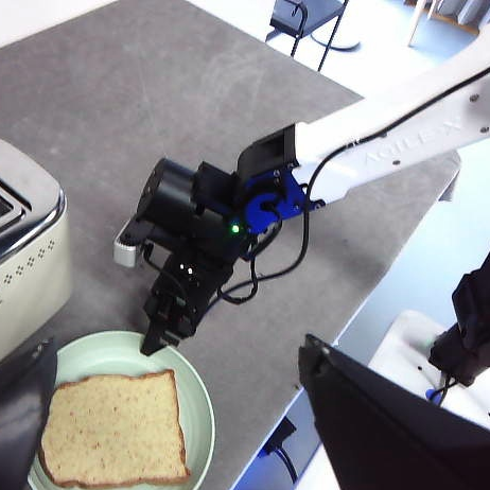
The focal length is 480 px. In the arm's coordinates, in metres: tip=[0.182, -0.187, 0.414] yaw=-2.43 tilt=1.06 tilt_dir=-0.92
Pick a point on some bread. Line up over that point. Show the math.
Bread: pixel (115, 426)
Going straight down, the gripper lands: below the image
Gap right in the image ≈ -0.029 m
Gap up in the image ≈ 0.118 m
Image right, in the arm's axes = (cos(yaw), sin(yaw)) = (cos(-2.43), sin(-2.43)) = (-0.757, -0.653)
Image up, in the arm's axes = (-sin(yaw), cos(yaw)) = (0.653, -0.757)
Move = gap right · image right + gap up · image up = -0.029 · (-0.757, -0.653) + 0.118 · (0.653, -0.757) = (0.099, -0.070) m
Goal = tip + move = (0.182, -0.187) + (0.099, -0.070) = (0.281, -0.257) m
Length of the move = √(0.099² + (-0.070)²) = 0.121 m
Already lined up (within 0.02 m)? 0.121 ≥ 0.02, so no
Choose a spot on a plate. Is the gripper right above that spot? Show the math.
Plate: pixel (197, 409)
Going straight down, the gripper lands: below the image
Gap right in the image ≈ 0.058 m
Gap up in the image ≈ 0.140 m
Image right, in the arm's axes = (cos(yaw), sin(yaw)) = (cos(-2.43), sin(-2.43)) = (-0.757, -0.653)
Image up, in the arm's axes = (-sin(yaw), cos(yaw)) = (0.653, -0.757)
Move = gap right · image right + gap up · image up = 0.058 · (-0.757, -0.653) + 0.140 · (0.653, -0.757) = (0.048, -0.144) m
Goal = tip + move = (0.182, -0.187) + (0.048, -0.144) = (0.230, -0.331) m
Length of the move = √(0.048² + (-0.144)²) = 0.152 m
Lined up (within 0.02 m)? 0.152 ≥ 0.02, so no
